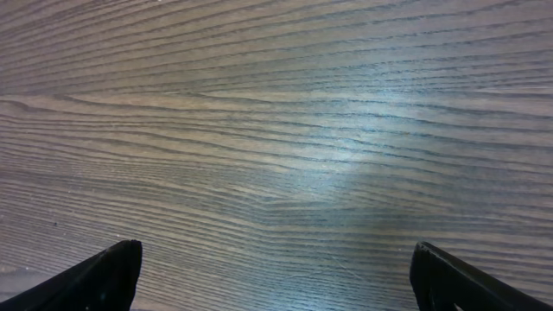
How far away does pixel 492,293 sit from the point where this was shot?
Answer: 6.1 centimeters.
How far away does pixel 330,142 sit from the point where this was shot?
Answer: 18.3 centimeters.
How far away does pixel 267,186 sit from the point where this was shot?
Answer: 19.5 centimeters.
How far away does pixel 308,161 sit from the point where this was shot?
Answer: 18.7 centimeters.
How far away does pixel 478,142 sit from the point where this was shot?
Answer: 15.9 centimeters.
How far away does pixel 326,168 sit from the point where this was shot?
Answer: 18.4 centimeters.
